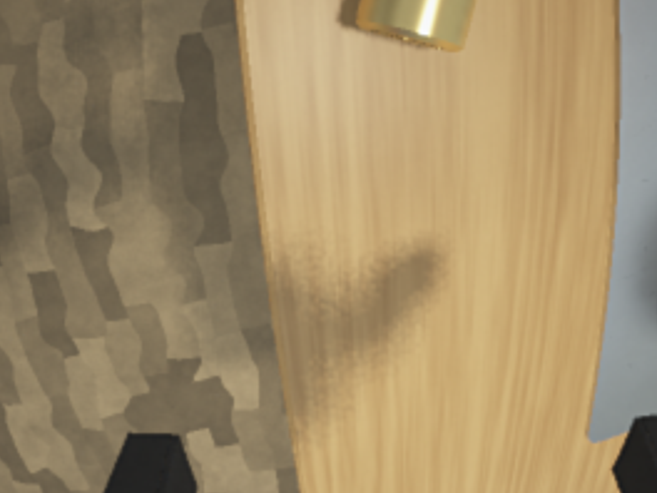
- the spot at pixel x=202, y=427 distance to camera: 0.949 m
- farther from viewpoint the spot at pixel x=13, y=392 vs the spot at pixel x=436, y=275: the spot at pixel x=13, y=392
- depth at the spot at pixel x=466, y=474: 0.237 m
